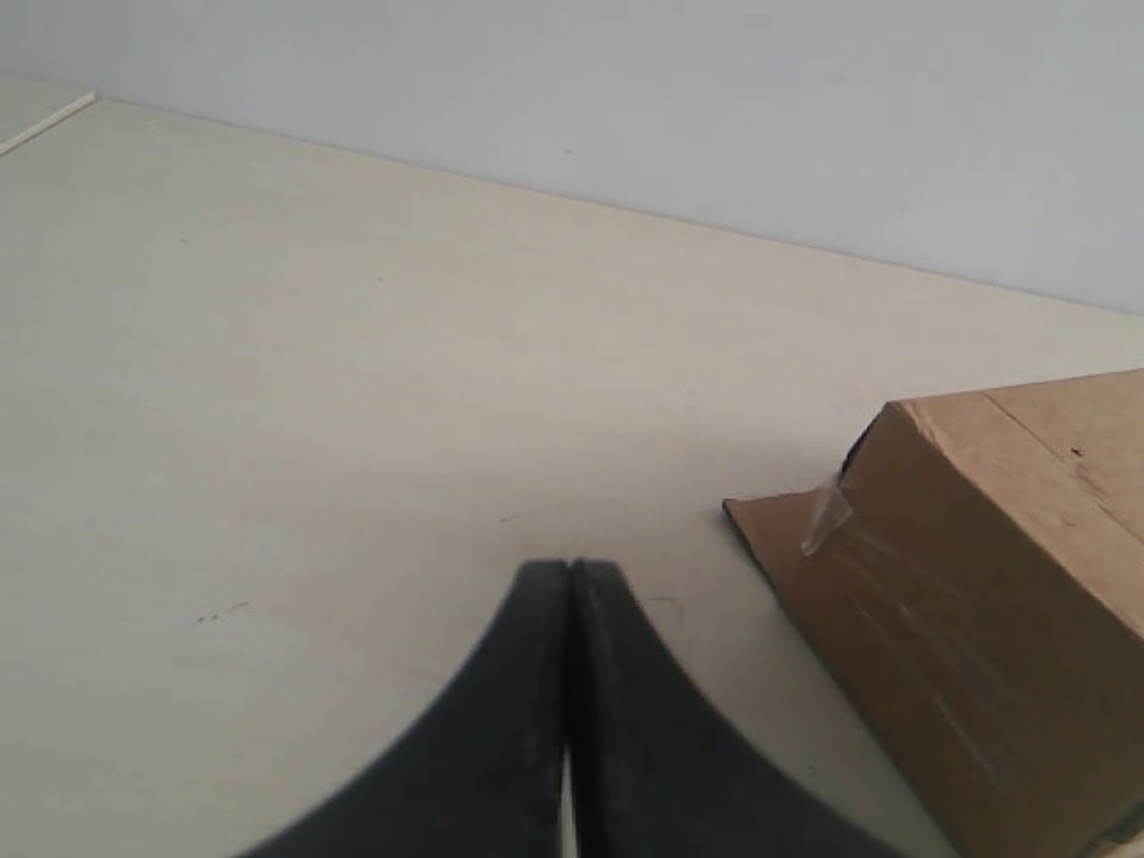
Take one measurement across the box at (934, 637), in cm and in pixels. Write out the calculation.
Actual size ≈ 14.2 cm
Endpoints: (934, 397), (934, 814)
Size in the image = 814 − 397 = 417 px
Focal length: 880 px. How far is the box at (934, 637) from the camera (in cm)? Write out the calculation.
Depth = focal length × actual size ÷ size in the image = 880 × 14.2 ÷ 417 = 30.0 cm
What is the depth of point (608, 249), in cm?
62.5
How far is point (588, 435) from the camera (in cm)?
44.5
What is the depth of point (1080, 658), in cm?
25.0
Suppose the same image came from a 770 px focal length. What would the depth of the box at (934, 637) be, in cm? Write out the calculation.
Depth = focal length × actual size ÷ size in the image = 770 × 14.2 ÷ 417 = 26.2 cm
